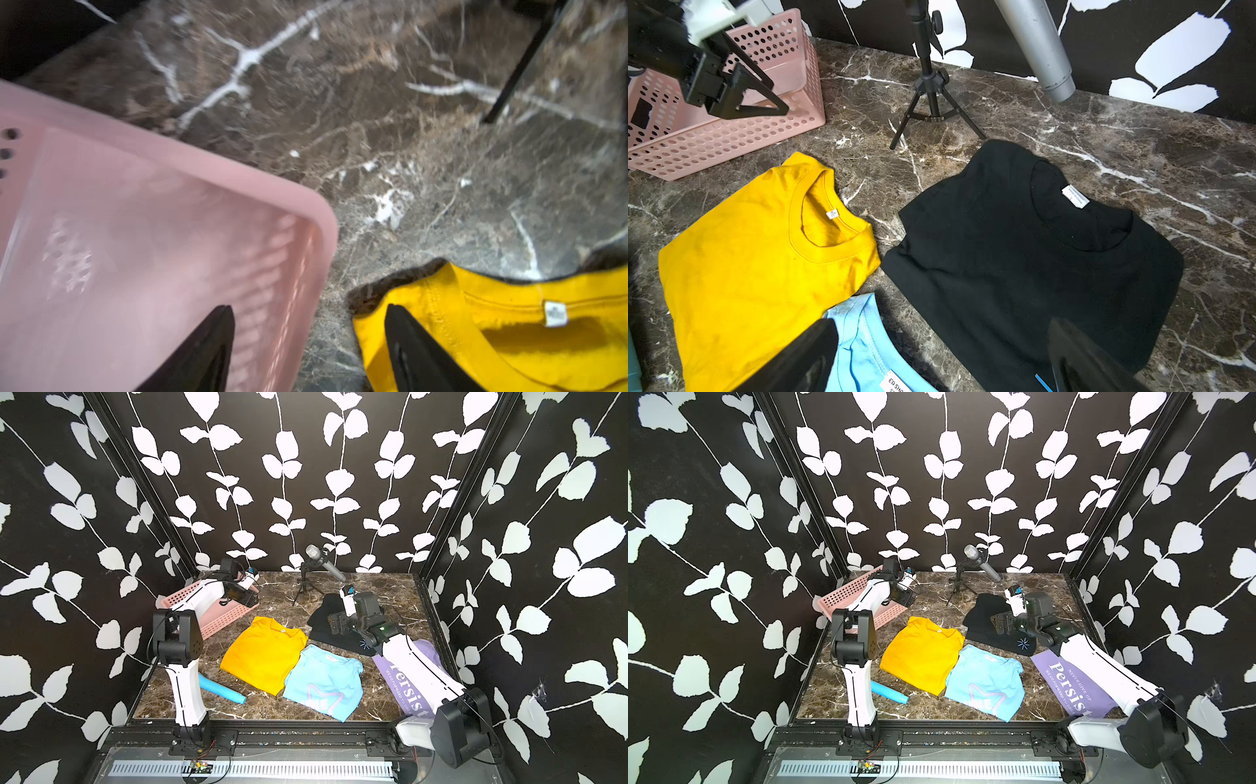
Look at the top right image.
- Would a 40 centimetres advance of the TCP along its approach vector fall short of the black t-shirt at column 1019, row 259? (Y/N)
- N
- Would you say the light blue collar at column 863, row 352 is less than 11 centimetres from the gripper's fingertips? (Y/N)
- N
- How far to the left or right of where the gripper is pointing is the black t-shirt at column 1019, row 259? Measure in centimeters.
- 9.9 centimetres right
